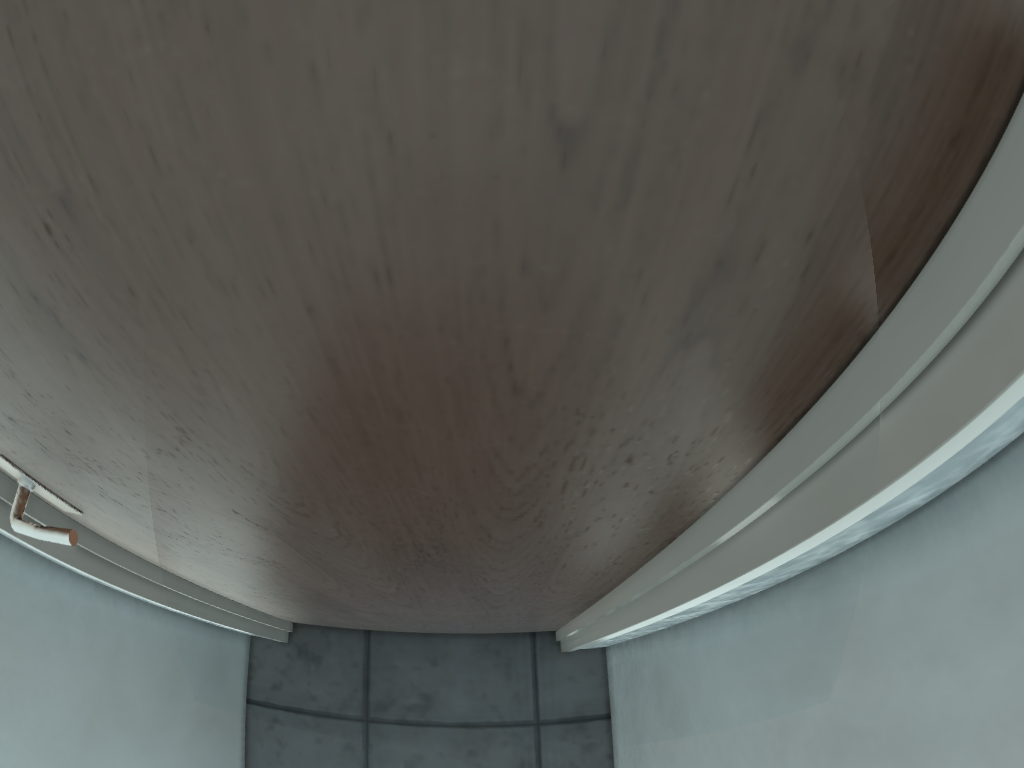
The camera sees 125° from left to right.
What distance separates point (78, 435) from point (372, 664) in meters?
1.141

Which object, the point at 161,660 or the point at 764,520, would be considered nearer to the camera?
the point at 764,520

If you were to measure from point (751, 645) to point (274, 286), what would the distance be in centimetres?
61.4

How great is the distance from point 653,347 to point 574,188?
3.27 inches

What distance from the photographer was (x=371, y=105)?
10.1 centimetres

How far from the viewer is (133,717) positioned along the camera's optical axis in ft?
1.762

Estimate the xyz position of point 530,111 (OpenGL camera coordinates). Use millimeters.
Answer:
(5, 69, -105)

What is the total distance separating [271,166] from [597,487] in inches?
10.39

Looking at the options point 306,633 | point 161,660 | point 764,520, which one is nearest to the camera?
point 764,520

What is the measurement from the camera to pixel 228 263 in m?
0.138

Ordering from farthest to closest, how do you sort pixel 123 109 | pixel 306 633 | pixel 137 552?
pixel 306 633 > pixel 137 552 > pixel 123 109

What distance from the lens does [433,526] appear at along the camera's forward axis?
359 millimetres

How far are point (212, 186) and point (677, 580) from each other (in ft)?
1.618

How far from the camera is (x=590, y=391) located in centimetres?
21.0

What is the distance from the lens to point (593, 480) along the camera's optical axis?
0.962ft

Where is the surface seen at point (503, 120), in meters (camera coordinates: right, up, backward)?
(-0.002, 0.068, -0.107)

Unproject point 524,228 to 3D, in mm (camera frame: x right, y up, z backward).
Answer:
(4, 47, -137)

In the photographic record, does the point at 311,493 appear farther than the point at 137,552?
No

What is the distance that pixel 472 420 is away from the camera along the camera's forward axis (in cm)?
22.6

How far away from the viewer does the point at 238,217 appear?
124 millimetres

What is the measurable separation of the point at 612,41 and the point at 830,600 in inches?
18.70

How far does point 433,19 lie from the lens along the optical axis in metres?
0.084
